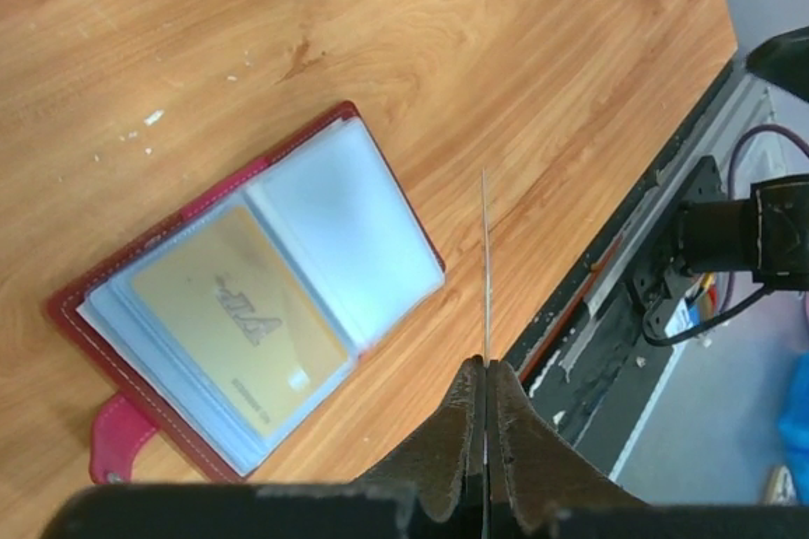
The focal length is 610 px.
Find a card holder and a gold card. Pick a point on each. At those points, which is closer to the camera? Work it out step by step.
Card holder: pixel (305, 195), depth ≈ 26.7 cm
Gold card: pixel (220, 287), depth ≈ 24.3 cm
Comparison: 24.3 < 26.7
Closer: gold card
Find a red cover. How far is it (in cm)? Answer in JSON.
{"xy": [137, 392], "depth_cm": 22.4}
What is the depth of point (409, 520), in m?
0.033
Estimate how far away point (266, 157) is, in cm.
26.1
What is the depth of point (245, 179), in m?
0.254
